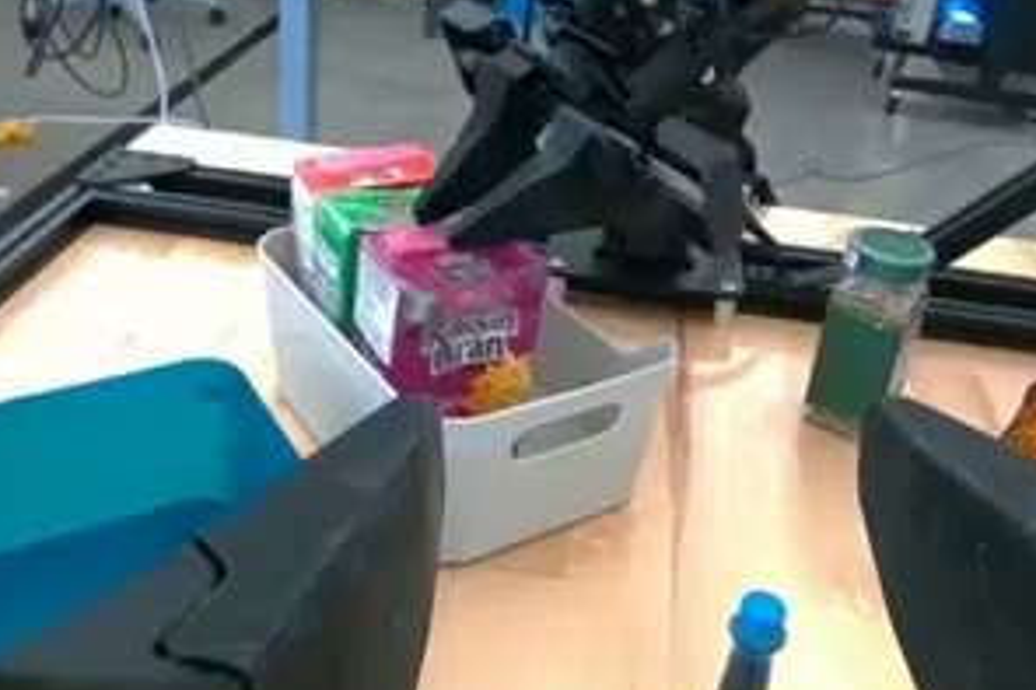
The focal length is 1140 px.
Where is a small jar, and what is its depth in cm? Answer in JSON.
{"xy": [876, 302], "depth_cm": 57.5}
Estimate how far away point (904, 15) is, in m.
4.14
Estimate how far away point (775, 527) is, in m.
0.54
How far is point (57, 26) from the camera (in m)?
3.59
